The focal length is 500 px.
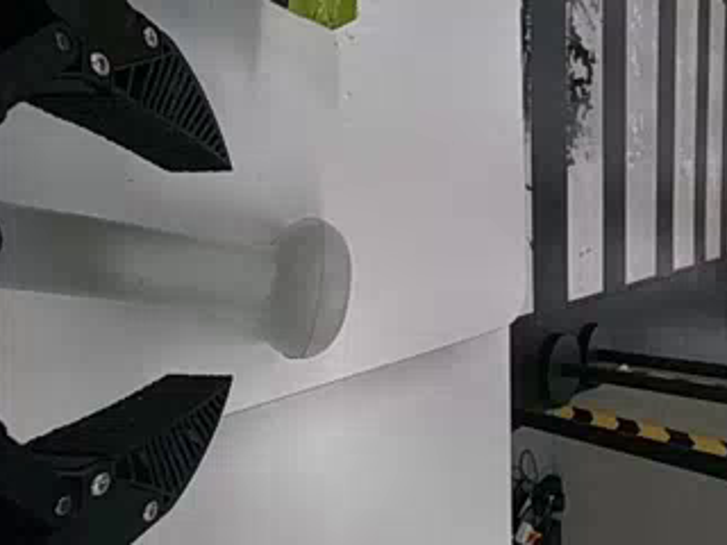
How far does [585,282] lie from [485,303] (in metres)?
2.130

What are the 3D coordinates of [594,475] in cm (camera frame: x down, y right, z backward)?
(85.5, 96.8, -200.3)

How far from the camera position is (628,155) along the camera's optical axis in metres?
2.649

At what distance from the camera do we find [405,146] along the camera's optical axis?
0.351 m

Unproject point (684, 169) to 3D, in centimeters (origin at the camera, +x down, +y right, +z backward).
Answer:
(-75.6, 234.8, -343.1)

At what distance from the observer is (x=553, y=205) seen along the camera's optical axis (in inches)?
81.61

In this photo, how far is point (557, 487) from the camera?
6.889 ft

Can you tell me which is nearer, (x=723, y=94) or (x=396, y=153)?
(x=396, y=153)

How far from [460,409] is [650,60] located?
3.238 m

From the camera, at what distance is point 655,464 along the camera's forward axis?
182.1 cm

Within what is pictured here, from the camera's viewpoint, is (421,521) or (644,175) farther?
(644,175)

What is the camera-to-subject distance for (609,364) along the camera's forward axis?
2491 mm

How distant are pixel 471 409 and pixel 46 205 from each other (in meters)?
0.395

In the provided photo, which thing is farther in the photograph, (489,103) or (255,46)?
(489,103)

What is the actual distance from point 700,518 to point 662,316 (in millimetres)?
1789

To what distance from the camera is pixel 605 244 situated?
247.8 cm

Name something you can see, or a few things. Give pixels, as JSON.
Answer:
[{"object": "scanner", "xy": [310, 284]}]

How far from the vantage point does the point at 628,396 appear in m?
2.140
